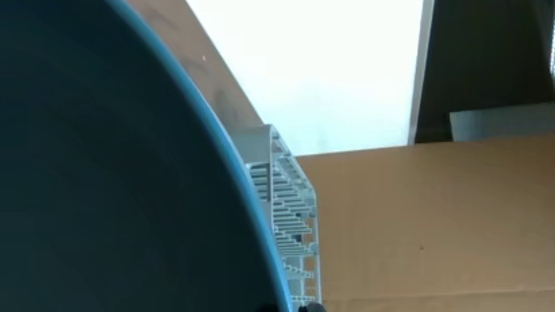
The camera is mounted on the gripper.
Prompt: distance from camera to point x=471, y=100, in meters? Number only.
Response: 1.172

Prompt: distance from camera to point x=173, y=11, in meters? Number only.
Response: 0.616

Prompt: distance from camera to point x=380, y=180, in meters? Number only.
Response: 1.204

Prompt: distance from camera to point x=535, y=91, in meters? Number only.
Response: 1.136

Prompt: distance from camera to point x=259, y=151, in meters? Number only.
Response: 0.687

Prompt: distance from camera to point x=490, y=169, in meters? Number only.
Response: 1.137

